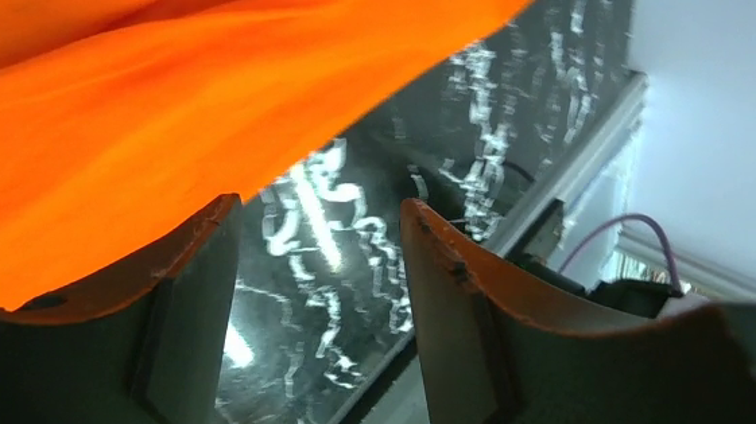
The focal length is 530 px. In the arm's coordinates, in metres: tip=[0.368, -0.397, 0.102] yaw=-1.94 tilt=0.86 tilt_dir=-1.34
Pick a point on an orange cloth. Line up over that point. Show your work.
Orange cloth: at (152, 3)
Where the gripper would land: (174, 125)
Error right in the image ≈ -0.003 m
Error up in the image ≈ 0.047 m
Image right, in the arm's axes = (cos(yaw), sin(yaw)) = (cos(-1.94), sin(-1.94)) = (-0.361, -0.933)
Image up, in the arm's axes = (-sin(yaw), cos(yaw)) = (0.933, -0.361)
Move = error right × image right + error up × image up = -0.003 × (-0.361, -0.933) + 0.047 × (0.933, -0.361) = (0.045, -0.014) m
Goal = tip + move = (0.368, -0.397) + (0.045, -0.014) = (0.413, -0.411) m
Distance to move = √(0.045² + (-0.014)²) = 0.047 m
Lined up before moving (within 0.02 m)? 0.047 ≥ 0.02, so no
